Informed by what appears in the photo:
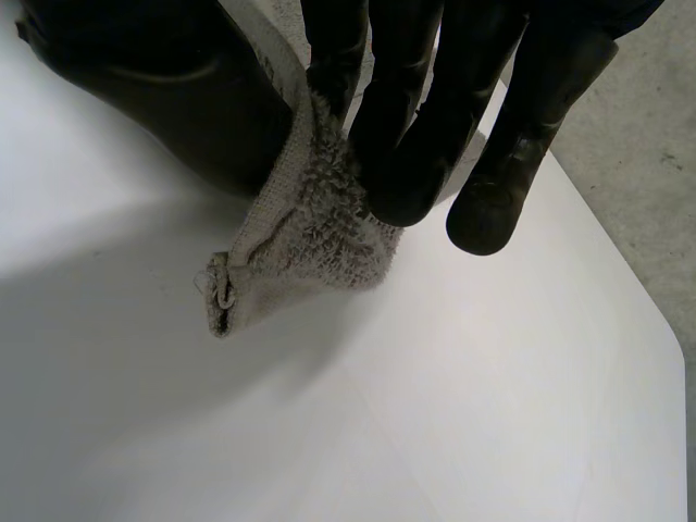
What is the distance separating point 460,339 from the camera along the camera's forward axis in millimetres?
260

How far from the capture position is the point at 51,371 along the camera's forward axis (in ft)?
0.419

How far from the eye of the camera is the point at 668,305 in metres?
0.585

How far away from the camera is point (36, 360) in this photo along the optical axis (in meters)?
0.127

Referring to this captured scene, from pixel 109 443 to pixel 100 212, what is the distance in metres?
0.081

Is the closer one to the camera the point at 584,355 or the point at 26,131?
the point at 26,131

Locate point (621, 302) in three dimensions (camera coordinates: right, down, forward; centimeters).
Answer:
(32.4, 5.3, 49.6)

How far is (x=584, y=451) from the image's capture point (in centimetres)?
29.6

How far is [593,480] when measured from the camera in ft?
0.949

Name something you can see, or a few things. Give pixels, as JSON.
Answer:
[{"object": "towel", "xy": [303, 245]}]

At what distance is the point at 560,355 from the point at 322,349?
232 millimetres

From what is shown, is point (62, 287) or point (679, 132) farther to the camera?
point (679, 132)

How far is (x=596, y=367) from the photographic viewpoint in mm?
370

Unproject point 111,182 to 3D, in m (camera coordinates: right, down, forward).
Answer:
(-0.091, -0.029, 0.167)

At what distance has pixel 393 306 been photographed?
237 mm

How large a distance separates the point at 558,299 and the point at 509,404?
6.10 inches

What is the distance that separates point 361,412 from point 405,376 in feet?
0.120

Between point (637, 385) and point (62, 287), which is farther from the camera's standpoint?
point (637, 385)
